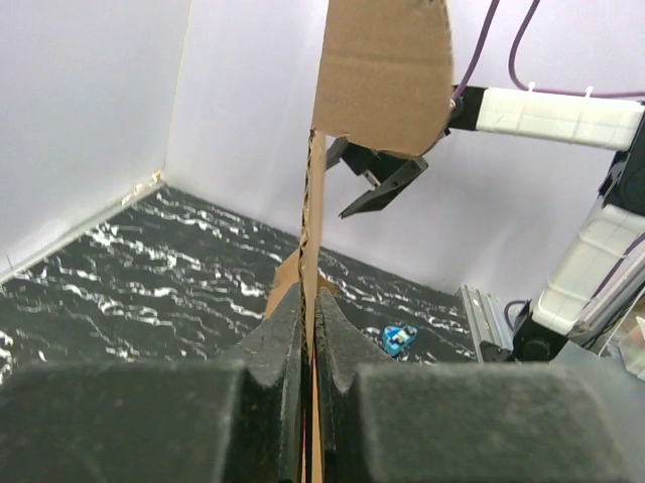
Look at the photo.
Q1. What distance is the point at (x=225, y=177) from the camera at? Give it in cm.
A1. 90.5 cm

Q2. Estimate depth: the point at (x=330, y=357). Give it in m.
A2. 0.080 m

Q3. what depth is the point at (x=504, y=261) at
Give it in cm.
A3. 86.8 cm

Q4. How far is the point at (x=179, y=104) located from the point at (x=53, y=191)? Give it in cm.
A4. 35.8 cm

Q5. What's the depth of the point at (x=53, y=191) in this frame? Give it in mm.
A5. 598 mm

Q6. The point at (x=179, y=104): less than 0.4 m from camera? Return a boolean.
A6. false

